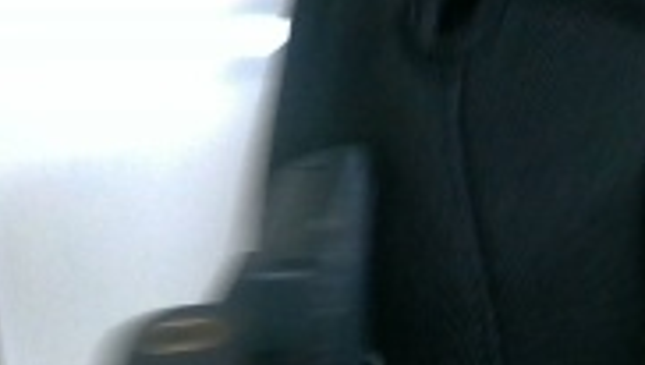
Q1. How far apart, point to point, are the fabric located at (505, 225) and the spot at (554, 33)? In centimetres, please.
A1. Around 2.8cm, point to point.

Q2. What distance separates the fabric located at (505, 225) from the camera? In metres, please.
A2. Estimated at 0.101m.

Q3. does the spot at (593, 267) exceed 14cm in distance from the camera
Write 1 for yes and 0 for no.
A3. 0

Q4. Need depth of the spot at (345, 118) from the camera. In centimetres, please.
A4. Roughly 11.1cm from the viewpoint.

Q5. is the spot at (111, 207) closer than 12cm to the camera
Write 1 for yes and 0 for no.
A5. 0

